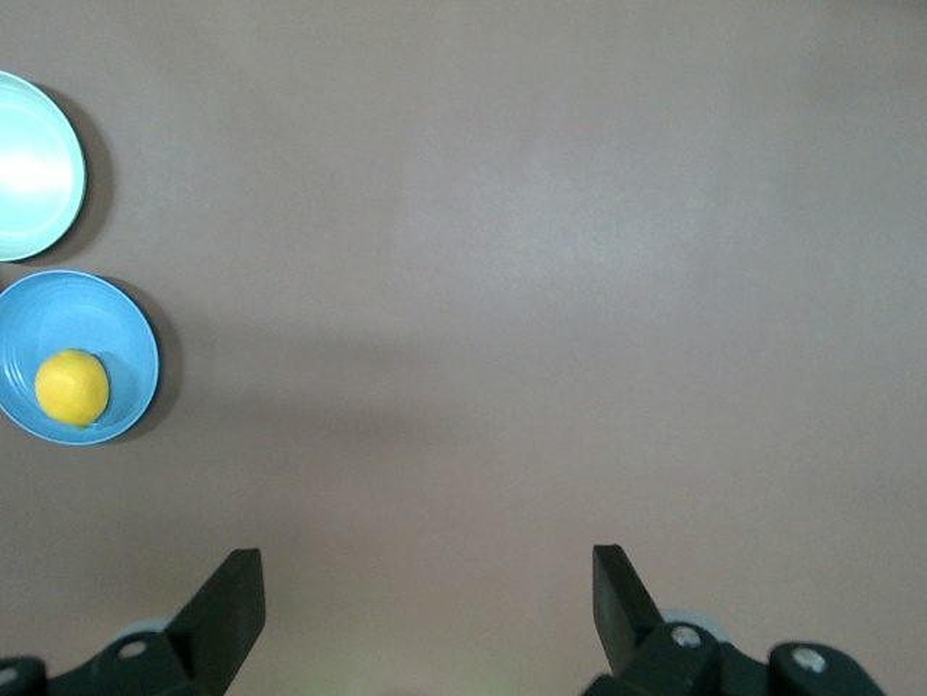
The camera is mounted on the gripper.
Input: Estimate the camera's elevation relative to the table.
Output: It's 25.3 inches up.
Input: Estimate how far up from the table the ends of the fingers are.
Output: The drop is 19.2 inches.
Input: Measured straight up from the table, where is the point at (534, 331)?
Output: Its height is 0.0 inches.
